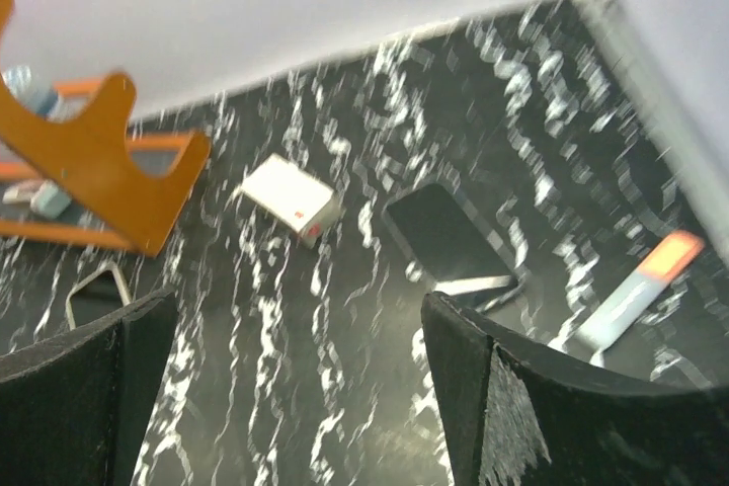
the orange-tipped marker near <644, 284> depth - 340 millimetres
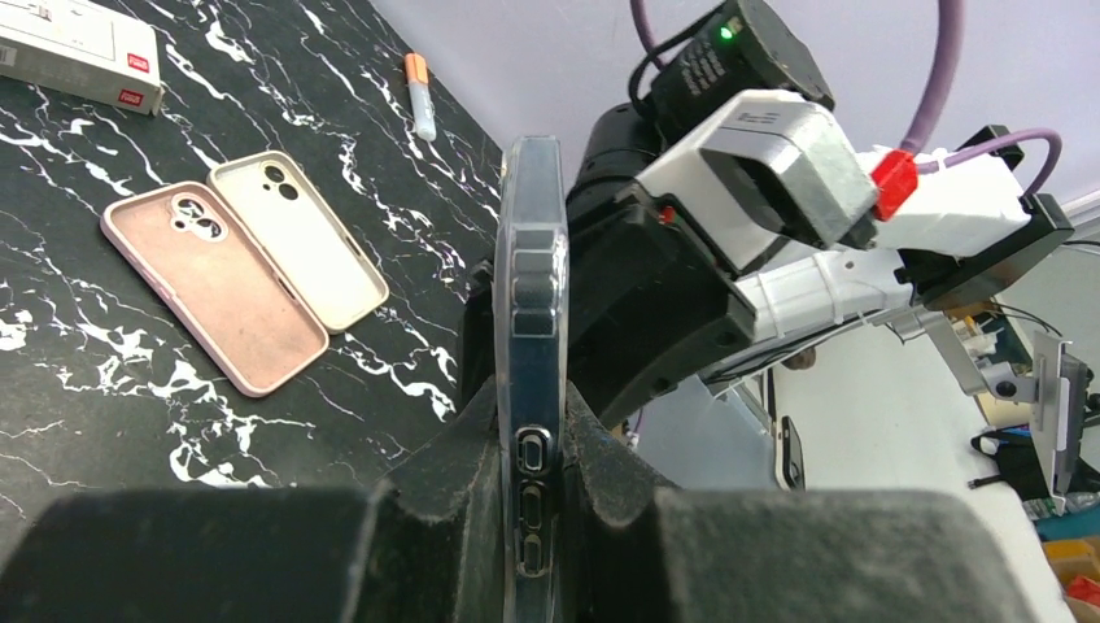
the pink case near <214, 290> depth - 376 millimetres
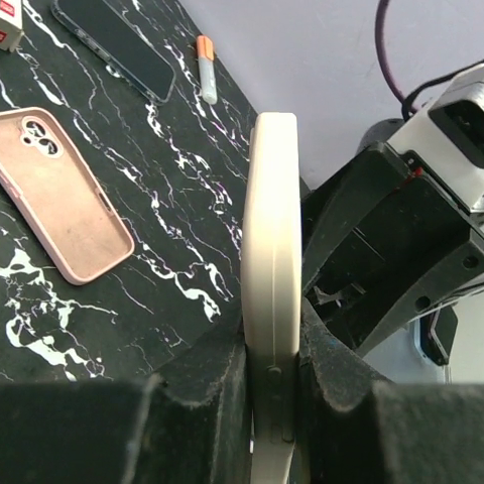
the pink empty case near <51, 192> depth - 364 millimetres
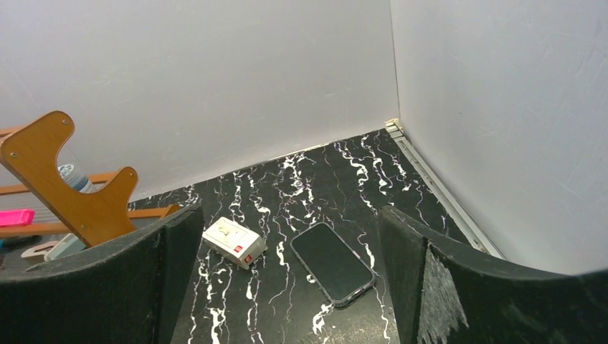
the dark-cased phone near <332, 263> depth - 480 millimetres
